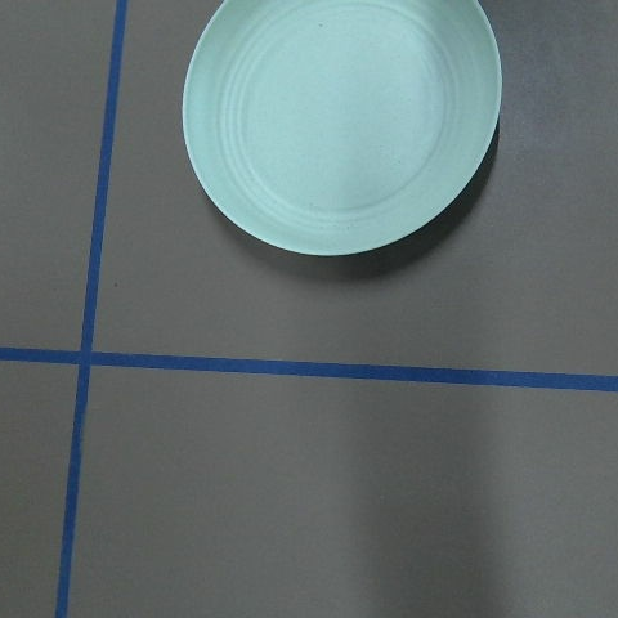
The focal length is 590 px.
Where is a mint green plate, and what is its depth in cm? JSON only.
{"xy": [341, 116], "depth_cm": 44.0}
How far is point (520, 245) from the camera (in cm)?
41.3
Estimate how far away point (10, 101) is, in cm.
49.8
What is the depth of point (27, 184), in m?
0.488
